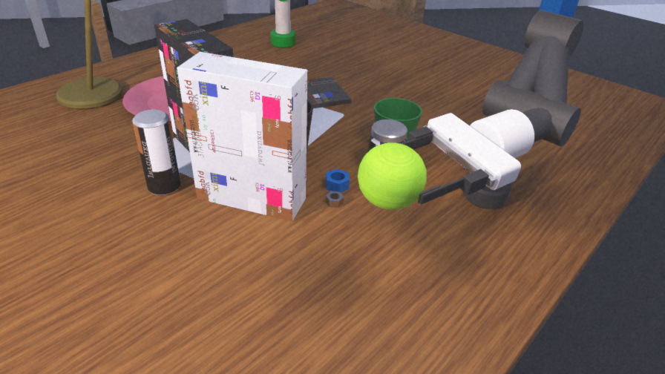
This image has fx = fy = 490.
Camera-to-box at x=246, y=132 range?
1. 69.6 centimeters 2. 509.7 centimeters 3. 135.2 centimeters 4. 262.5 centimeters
1
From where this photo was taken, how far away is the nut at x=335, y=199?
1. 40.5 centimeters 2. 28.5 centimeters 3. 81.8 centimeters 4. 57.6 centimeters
3
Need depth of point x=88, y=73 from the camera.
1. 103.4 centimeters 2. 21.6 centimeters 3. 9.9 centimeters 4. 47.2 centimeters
1
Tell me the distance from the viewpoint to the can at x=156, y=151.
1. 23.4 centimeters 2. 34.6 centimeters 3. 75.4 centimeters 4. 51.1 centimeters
3
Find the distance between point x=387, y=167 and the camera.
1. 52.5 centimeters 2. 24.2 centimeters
1
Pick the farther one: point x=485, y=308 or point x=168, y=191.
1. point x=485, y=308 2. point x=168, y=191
2
